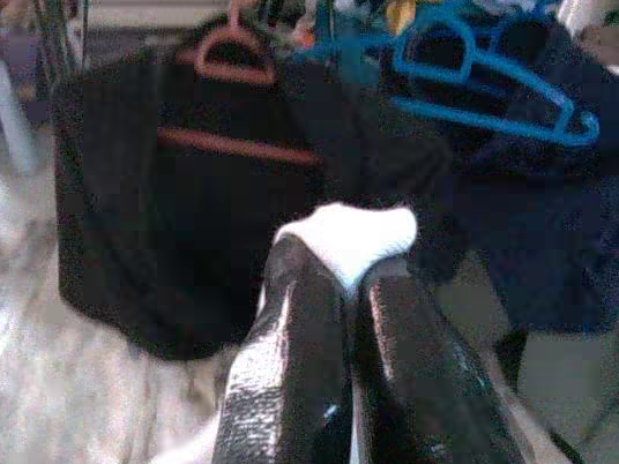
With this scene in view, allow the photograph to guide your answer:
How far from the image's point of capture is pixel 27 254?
3.715ft

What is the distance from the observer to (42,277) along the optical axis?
1078 mm

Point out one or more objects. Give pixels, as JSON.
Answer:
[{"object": "pink hanger", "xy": [229, 51]}]

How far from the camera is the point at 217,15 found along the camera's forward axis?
375 millimetres

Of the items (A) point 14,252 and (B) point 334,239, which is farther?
(A) point 14,252

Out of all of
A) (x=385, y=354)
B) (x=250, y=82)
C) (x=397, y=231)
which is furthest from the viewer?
(x=250, y=82)

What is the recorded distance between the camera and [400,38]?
51.0cm

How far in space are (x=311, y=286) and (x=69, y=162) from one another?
0.460 meters

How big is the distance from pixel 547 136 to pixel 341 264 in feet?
1.695

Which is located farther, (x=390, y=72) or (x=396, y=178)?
(x=390, y=72)

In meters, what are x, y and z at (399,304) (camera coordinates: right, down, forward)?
(0.013, 0.011, 0.070)

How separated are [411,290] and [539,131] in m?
0.513

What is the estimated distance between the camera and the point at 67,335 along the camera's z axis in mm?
968

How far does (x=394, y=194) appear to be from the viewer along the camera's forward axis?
401mm

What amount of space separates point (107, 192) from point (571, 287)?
0.594 m

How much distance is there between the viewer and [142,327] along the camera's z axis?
0.565 meters

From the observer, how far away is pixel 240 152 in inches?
16.59

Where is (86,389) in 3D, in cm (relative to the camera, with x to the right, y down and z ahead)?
(-42.4, 29.9, 88.7)
